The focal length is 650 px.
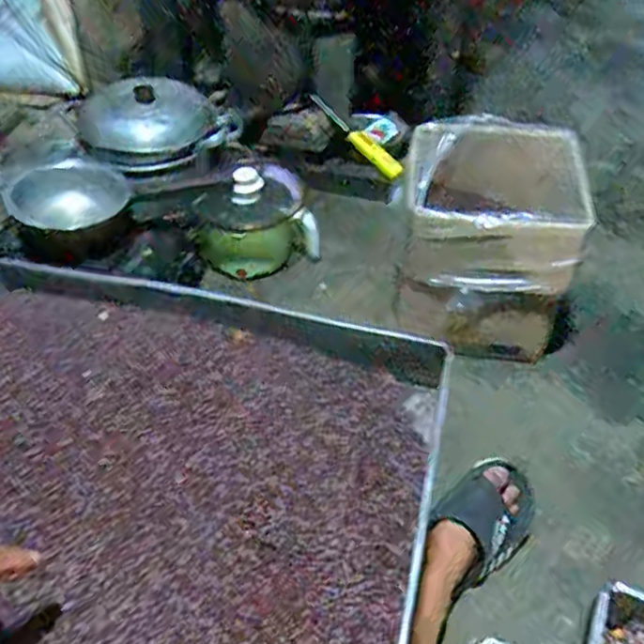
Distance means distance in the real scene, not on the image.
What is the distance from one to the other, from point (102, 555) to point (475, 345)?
0.799 meters

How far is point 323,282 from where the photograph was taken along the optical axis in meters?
1.315

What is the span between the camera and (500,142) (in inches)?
45.86

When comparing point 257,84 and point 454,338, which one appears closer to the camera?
point 454,338

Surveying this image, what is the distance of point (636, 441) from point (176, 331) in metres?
0.850

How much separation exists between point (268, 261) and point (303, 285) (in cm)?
9.0

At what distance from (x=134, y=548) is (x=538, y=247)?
72.2 cm

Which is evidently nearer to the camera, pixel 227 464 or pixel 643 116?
pixel 227 464

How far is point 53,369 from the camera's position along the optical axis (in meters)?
0.566

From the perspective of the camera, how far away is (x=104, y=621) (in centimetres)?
43.6

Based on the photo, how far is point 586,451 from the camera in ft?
3.649

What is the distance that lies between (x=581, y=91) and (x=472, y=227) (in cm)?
103.9

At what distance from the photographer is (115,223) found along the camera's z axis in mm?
1168

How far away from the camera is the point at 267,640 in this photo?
42.6 centimetres

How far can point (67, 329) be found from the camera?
589 mm

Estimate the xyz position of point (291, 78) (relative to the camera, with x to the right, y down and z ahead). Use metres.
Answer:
(-0.064, -0.513, 1.375)

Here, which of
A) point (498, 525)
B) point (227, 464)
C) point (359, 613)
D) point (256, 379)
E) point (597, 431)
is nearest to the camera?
point (359, 613)

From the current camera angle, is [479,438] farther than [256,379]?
Yes

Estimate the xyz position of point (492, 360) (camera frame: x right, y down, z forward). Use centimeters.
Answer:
(29.9, 6.8, 114.7)

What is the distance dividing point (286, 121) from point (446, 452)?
79.6 cm

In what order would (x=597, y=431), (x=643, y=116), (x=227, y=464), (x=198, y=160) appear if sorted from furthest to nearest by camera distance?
(x=643, y=116) > (x=198, y=160) > (x=597, y=431) > (x=227, y=464)

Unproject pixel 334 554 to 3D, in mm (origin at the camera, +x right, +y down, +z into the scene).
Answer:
(9, 164, 460)

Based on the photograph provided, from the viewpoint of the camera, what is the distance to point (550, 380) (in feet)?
3.755
